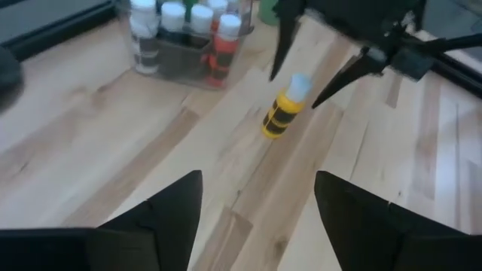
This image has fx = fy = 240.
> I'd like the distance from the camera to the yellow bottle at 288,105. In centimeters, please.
29.1
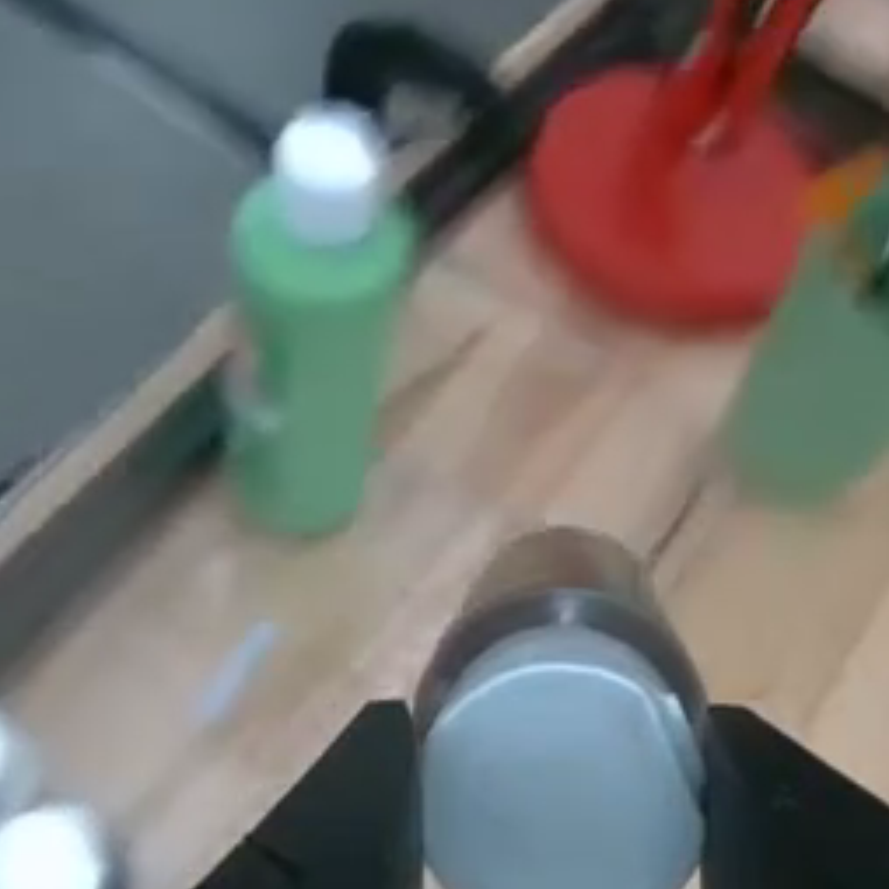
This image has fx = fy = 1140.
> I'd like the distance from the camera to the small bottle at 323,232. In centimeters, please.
30.9
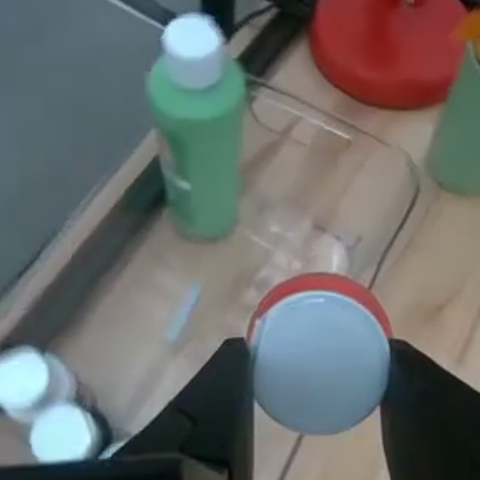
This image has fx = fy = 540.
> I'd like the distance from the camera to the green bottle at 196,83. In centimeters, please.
26.1
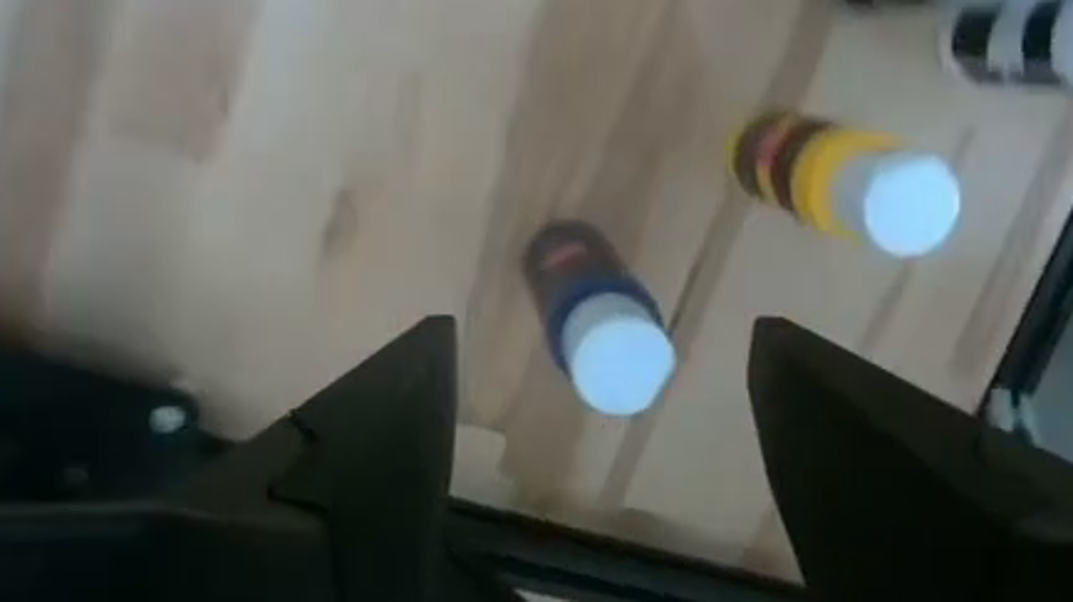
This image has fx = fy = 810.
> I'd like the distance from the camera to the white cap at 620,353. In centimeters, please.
20.4
